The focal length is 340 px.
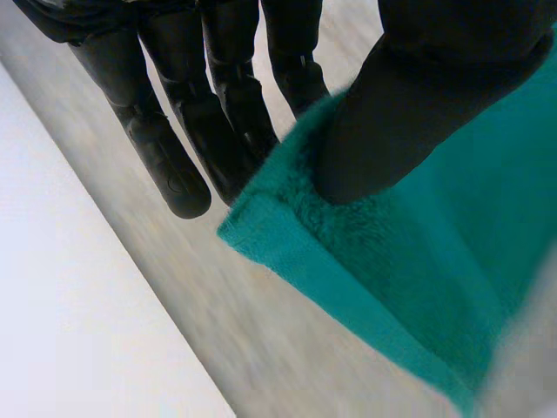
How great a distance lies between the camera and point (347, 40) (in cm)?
55.3

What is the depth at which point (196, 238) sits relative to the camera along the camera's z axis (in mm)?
636

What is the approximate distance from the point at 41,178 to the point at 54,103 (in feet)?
0.63

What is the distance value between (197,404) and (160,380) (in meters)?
0.07

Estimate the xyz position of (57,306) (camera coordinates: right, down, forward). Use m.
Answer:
(-0.385, 0.165, 0.586)

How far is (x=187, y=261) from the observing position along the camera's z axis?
0.63 meters

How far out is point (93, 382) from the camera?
55.7 centimetres

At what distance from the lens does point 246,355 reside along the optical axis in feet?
1.92

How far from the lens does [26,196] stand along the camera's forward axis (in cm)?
65.1

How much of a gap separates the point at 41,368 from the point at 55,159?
1.334ft

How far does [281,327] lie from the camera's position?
0.58m

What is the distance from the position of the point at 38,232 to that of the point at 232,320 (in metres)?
0.40

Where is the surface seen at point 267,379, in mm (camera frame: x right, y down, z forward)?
(-20, 281, 570)

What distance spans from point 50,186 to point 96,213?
0.10 meters

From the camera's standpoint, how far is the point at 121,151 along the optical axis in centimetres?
69.6

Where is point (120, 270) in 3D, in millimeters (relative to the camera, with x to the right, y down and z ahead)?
(-302, 111, 646)

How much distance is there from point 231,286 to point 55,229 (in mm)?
355

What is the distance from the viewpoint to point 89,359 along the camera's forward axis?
0.57 m
